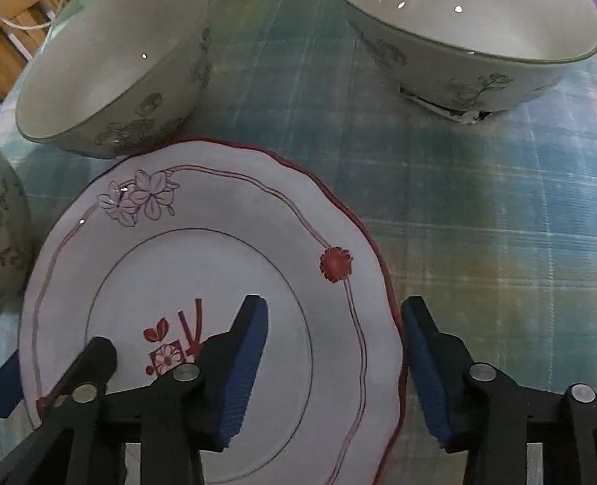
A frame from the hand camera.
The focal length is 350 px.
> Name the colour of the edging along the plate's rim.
The edging along the plate's rim is red.
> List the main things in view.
Plate, bowls, checked cloth, gripper jaws
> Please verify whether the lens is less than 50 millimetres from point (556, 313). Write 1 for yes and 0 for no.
0
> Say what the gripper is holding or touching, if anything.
The gripper's jaws are positioned around the rim of a plate.
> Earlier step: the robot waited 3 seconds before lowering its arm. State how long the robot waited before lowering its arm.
The robot waited 3 seconds before lowering its arm.
